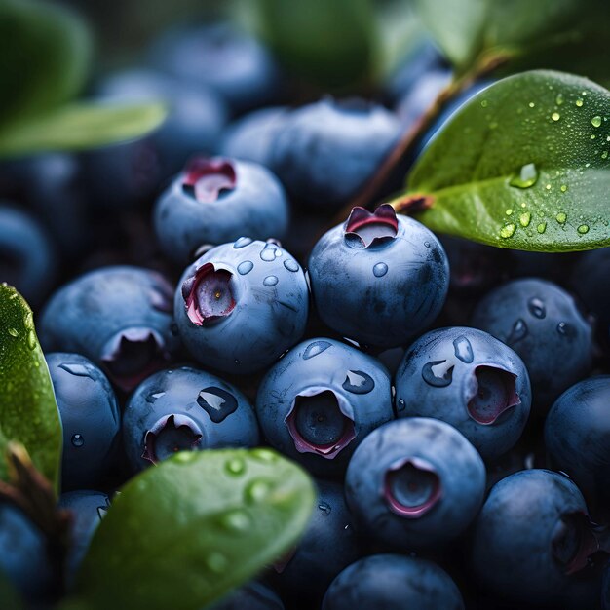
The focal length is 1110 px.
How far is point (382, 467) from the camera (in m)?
0.105
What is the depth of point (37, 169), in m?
0.154
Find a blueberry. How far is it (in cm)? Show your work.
Position in the image: (379, 277)
Endpoints: (309, 262), (446, 291)
Size in the image = sqrt((446 - 309)^2 + (291 - 262)^2) = 140 px
Physical size ≈ 1.4 cm
Distance from the camera = focal length * physical size / size in the image = 1110 * 1.4 / 140 = 11.1 cm
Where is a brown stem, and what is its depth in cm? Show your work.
Position in the image: (419, 131)
Endpoints: (335, 222), (491, 55)
Size in the image = sqrt((491 - 335)^2 + (222 - 55)^2) = 229 px
Physical size ≈ 2.8 cm
Distance from the camera = focal length * physical size / size in the image = 1110 * 2.8 / 229 = 13.6 cm
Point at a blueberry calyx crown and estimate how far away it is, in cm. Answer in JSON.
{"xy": [320, 423], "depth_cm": 11.1}
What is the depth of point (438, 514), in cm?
10.4
